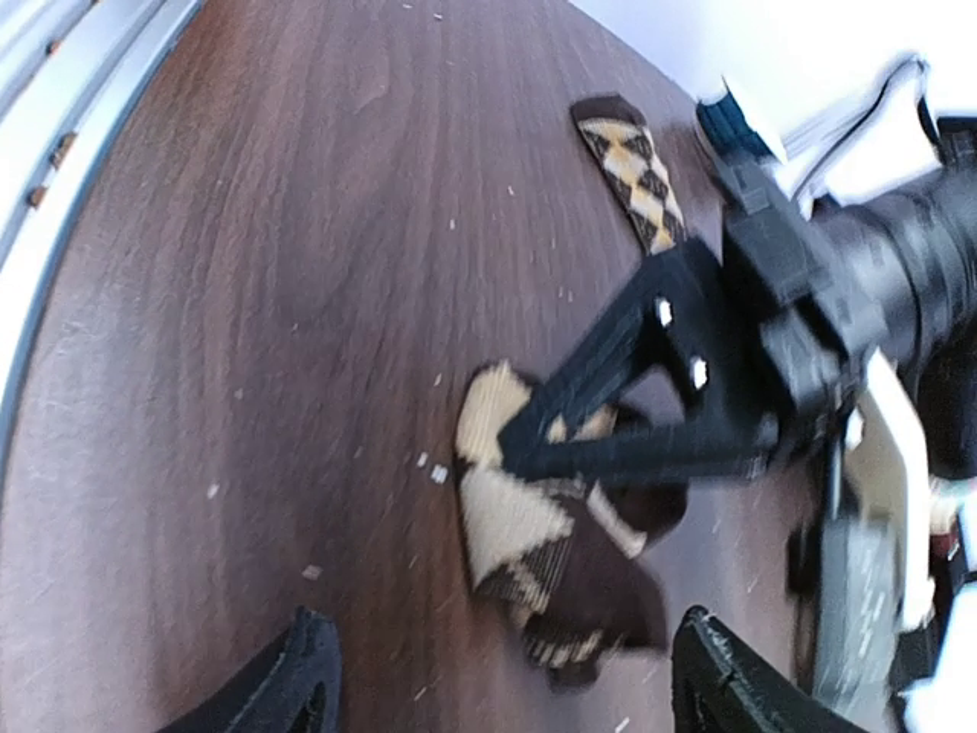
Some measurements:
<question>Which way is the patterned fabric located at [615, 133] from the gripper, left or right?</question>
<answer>Right</answer>
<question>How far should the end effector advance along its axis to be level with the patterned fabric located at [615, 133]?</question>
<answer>27.6 centimetres</answer>
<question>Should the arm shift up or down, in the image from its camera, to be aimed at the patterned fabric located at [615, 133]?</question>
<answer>Up</answer>
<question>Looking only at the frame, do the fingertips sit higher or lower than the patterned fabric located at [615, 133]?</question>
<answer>Lower</answer>
